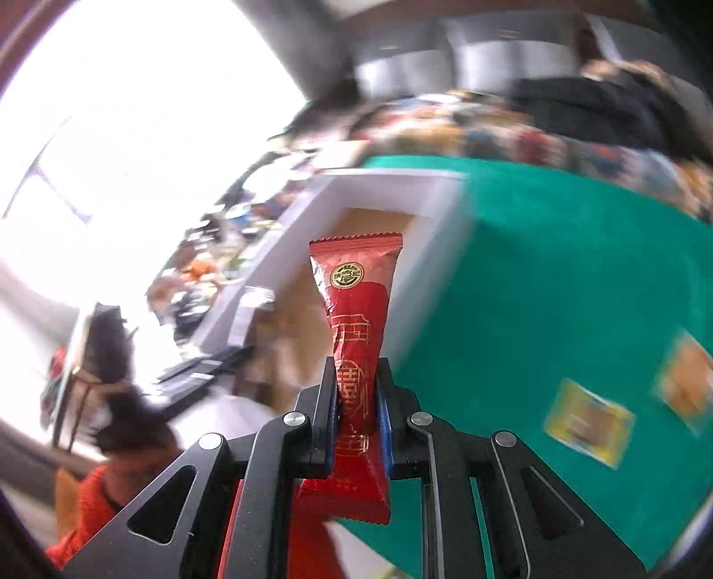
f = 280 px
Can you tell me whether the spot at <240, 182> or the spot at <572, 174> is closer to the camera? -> The spot at <572, 174>.
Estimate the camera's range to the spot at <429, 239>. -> 33.6 centimetres.
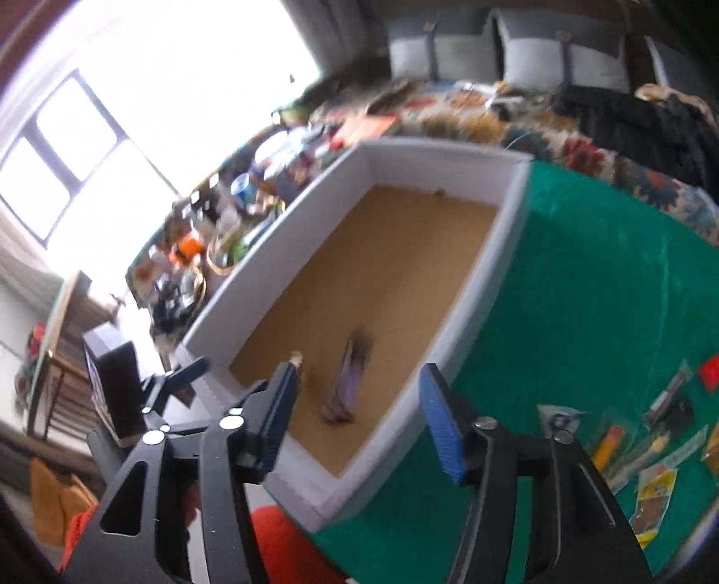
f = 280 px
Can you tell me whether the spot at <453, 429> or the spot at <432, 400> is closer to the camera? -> The spot at <453, 429>.
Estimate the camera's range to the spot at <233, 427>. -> 7.1 centimetres.
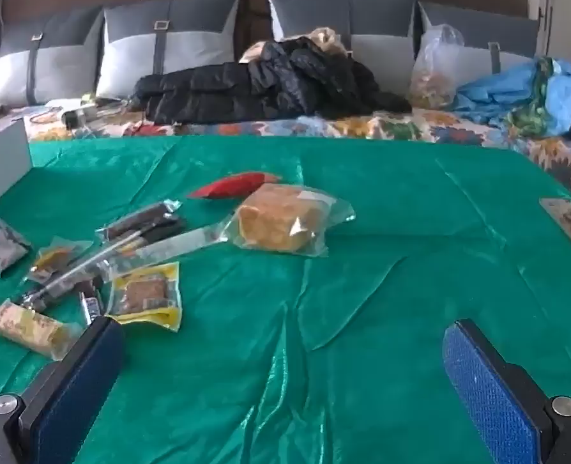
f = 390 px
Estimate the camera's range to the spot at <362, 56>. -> 127.6 centimetres.
